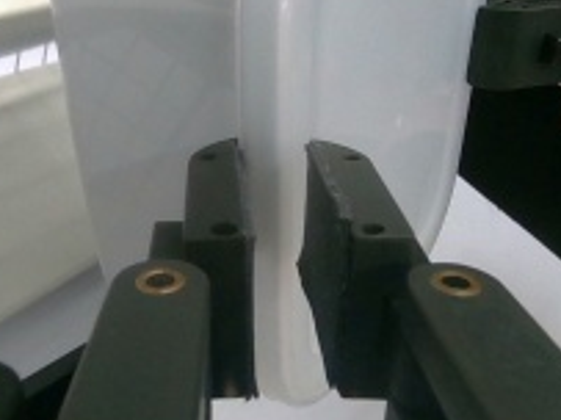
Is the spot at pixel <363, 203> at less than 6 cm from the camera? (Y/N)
N
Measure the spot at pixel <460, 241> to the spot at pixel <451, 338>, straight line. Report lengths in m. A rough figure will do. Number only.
0.50
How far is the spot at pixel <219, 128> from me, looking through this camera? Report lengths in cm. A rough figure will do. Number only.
13
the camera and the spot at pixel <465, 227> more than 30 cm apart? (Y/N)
Y
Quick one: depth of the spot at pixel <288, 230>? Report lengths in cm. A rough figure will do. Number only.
13
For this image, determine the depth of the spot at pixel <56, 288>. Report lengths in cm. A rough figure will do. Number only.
34
